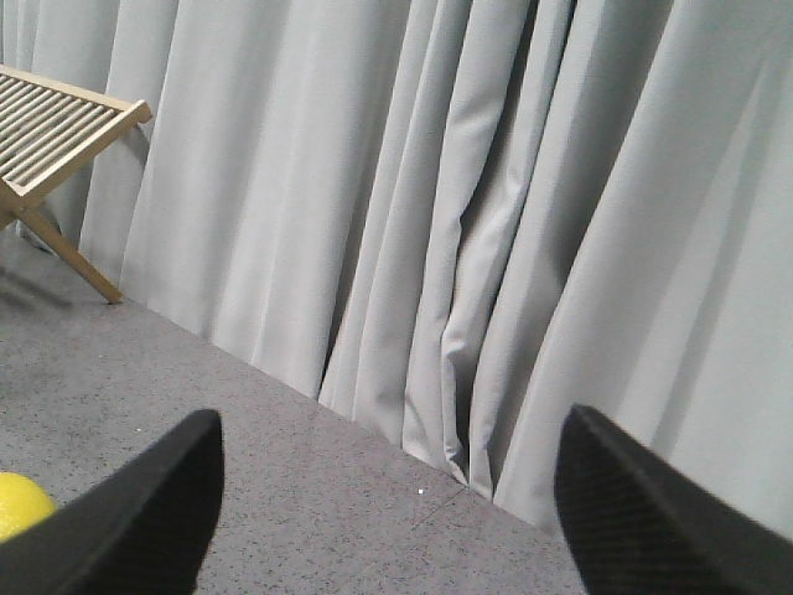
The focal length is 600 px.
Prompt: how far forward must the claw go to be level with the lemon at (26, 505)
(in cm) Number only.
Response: 17

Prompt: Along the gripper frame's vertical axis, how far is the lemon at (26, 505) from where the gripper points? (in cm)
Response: 15 down

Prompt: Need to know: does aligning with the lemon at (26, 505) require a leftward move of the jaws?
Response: yes

